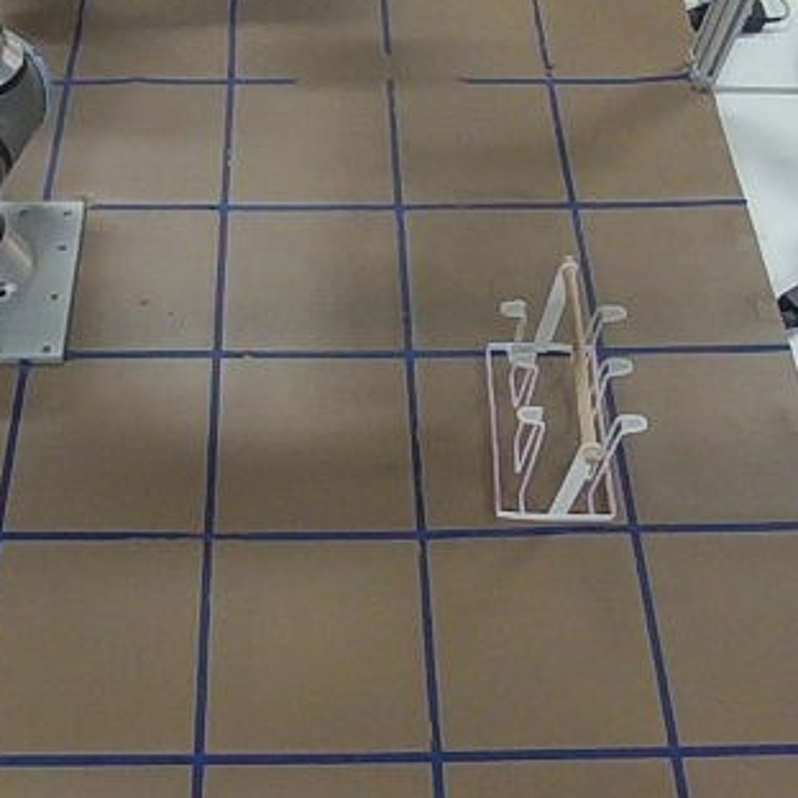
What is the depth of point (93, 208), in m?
1.298
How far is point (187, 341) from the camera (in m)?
1.191
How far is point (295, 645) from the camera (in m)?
1.002
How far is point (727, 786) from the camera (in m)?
0.929
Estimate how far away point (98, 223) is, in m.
1.290
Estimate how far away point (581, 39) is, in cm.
146.7
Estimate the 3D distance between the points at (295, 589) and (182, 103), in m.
0.762
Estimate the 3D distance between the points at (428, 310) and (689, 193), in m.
0.420
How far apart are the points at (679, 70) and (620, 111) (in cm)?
12.3
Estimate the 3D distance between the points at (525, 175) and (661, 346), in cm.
31.9
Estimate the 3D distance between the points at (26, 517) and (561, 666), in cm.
61.1
